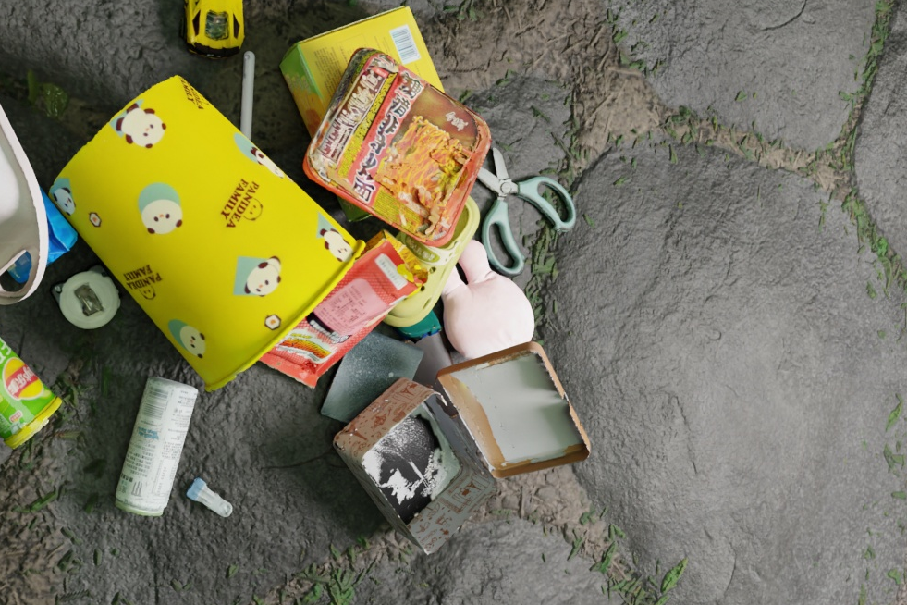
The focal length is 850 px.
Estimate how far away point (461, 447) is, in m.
0.955
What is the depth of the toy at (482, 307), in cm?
107.9
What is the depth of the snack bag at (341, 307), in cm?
95.9
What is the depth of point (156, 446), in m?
0.916
